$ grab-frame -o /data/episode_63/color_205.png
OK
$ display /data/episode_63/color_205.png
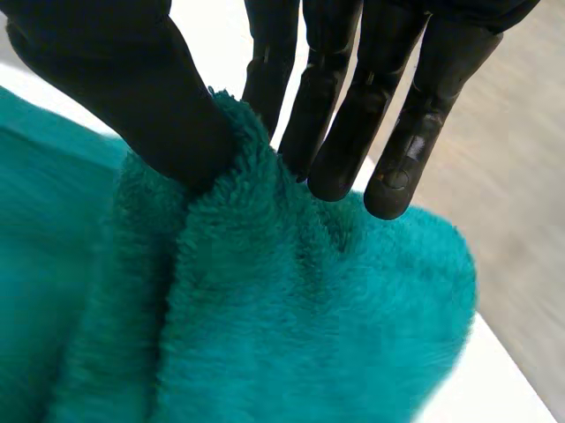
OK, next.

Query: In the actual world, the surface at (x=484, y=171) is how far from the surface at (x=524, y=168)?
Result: 59 millimetres
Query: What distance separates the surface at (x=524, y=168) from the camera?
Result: 563 millimetres
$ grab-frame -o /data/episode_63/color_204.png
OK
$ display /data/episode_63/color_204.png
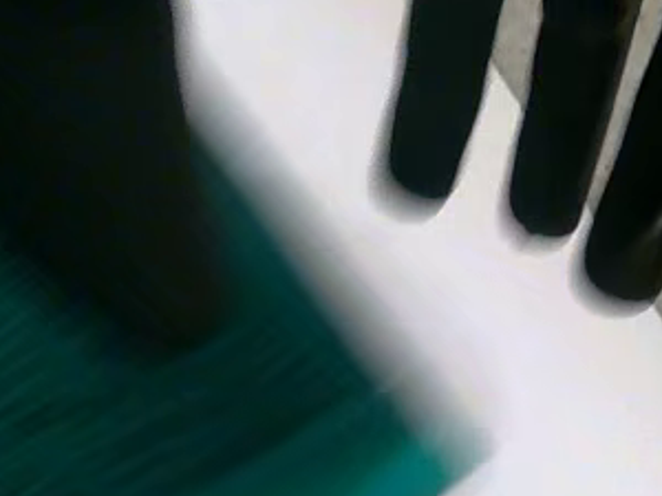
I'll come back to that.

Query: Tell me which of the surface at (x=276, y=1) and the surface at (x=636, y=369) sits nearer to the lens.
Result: The surface at (x=276, y=1)
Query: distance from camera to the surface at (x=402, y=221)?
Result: 361 millimetres
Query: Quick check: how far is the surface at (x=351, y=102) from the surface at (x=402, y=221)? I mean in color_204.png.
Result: 59 millimetres
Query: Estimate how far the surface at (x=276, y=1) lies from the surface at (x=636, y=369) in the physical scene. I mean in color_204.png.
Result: 251 millimetres
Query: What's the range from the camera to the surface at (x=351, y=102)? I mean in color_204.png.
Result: 383 millimetres
